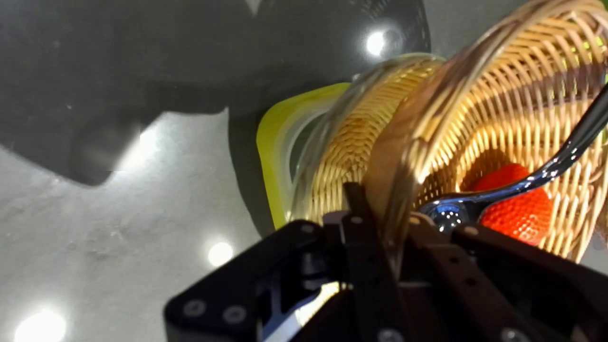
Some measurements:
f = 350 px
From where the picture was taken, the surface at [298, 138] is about 22.8 cm away.
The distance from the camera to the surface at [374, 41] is 28.1 cm.
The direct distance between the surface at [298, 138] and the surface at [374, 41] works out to 11.5 cm.
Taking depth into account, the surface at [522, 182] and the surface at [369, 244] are 11.6 cm apart.
